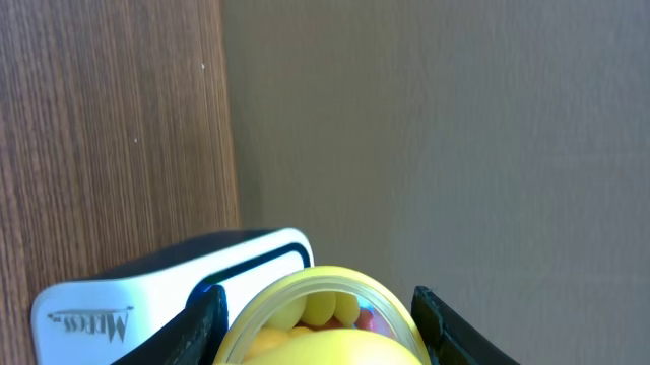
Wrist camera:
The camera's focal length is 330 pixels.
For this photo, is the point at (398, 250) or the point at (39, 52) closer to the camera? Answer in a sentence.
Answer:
Between the point at (398, 250) and the point at (39, 52), the one closer to the camera is the point at (39, 52).
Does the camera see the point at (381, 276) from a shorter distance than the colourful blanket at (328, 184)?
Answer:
I don't see the colourful blanket anywhere in the frame.
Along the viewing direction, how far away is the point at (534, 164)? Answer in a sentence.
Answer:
Seen from the camera, the point at (534, 164) lies at a depth of 0.237 m.
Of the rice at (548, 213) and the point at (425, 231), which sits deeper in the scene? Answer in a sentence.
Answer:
I can't tell, because I don't see any rice.
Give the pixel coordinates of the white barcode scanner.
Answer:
(142, 298)
